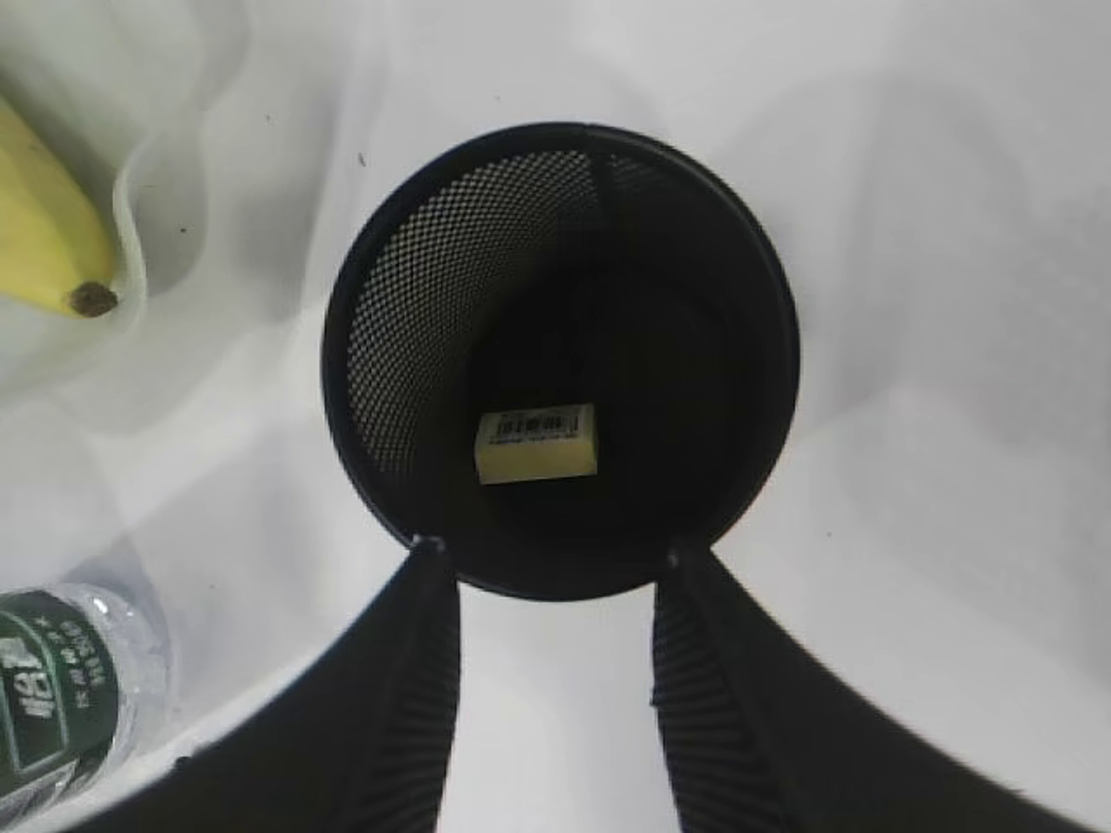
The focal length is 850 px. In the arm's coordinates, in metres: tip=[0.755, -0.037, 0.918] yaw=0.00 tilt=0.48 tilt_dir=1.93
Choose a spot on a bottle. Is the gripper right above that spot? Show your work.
Bottle: pixel (61, 696)
Spot straight below the gripper: (619, 480)
Offset right in the picture ≈ -0.134 m
Offset up in the picture ≈ -0.049 m
Picture right, in the arm's axes = (cos(yaw), sin(yaw)) = (cos(0.00), sin(0.00)) = (1.000, 0.000)
Picture up, in the arm's axes = (-sin(yaw), cos(yaw)) = (0.000, 1.000)
Move = offset right × picture right + offset up × picture up = -0.134 × (1.000, 0.000) + (-0.049) × (0.000, 1.000) = (-0.134, -0.049) m
New position = tip + move = (0.755, -0.037) + (-0.134, -0.049) = (0.621, -0.086) m
Length of the move = √((-0.134)² + (-0.049)²) = 0.143 m
Lined up (within 0.02 m)? 0.143 ≥ 0.02, so no
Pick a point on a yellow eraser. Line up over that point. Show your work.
Yellow eraser: pixel (539, 443)
Spot straight below the gripper: (619, 480)
Offset right in the picture ≈ -0.019 m
Offset up in the picture ≈ 0.012 m
Picture right, in the arm's axes = (cos(yaw), sin(yaw)) = (cos(0.00), sin(0.00)) = (1.000, 0.000)
Picture up, in the arm's axes = (-sin(yaw), cos(yaw)) = (0.000, 1.000)
Move = offset right × picture right + offset up × picture up = -0.019 × (1.000, 0.000) + 0.012 × (0.000, 1.000) = (-0.019, 0.012) m
New position = tip + move = (0.755, -0.037) + (-0.019, 0.012) = (0.736, -0.025) m
Length of the move = √((-0.019)² + 0.012²) = 0.022 m
Lined up already (within 0.02 m)? 0.022 ≥ 0.02, so no
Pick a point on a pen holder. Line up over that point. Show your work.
Pen holder: pixel (375, 287)
Spot straight below the gripper: (619, 480)
Offset right in the picture ≈ -0.038 m
Offset up in the picture ≈ 0.045 m
Picture right, in the arm's axes = (cos(yaw), sin(yaw)) = (cos(0.00), sin(0.00)) = (1.000, 0.000)
Picture up, in the arm's axes = (-sin(yaw), cos(yaw)) = (0.000, 1.000)
Move = offset right × picture right + offset up × picture up = -0.038 × (1.000, 0.000) + 0.045 × (0.000, 1.000) = (-0.038, 0.045) m
New position = tip + move = (0.755, -0.037) + (-0.038, 0.045) = (0.717, 0.008) m
Length of the move = √((-0.038)² + 0.045²) = 0.059 m
Lined up already (within 0.02 m)? 0.059 ≥ 0.02, so no
